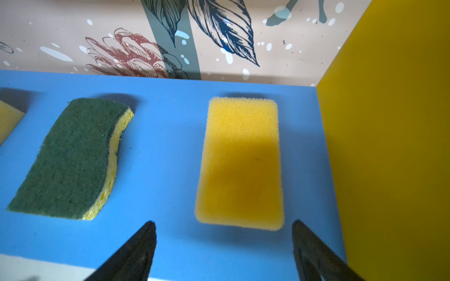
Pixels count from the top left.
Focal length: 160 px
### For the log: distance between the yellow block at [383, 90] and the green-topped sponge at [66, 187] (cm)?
25.4 cm

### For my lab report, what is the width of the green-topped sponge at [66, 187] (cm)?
I'd put it at 7.6 cm.

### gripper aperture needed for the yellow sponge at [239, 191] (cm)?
Close to 6.7 cm.

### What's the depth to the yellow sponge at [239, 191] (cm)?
Maybe 12.7 cm.

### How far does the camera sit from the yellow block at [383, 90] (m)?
Somewhere near 0.106 m.

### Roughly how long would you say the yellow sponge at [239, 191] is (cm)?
Roughly 11.1 cm at its longest.

